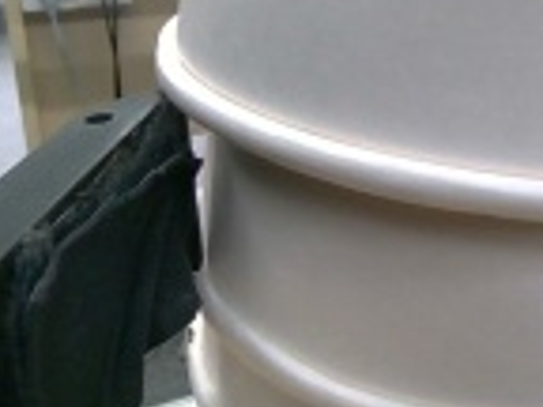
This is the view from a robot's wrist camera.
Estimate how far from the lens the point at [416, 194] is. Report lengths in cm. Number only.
6.4

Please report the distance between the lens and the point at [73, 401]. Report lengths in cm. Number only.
8.1

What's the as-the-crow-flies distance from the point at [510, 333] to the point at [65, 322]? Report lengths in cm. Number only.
3.9

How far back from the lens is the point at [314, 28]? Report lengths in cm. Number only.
6.8

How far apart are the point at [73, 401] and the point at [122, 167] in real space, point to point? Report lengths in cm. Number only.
2.2

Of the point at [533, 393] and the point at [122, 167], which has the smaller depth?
point at [533, 393]

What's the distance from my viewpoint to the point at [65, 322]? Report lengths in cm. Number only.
7.9

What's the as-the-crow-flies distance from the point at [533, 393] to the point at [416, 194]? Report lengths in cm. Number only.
2.0

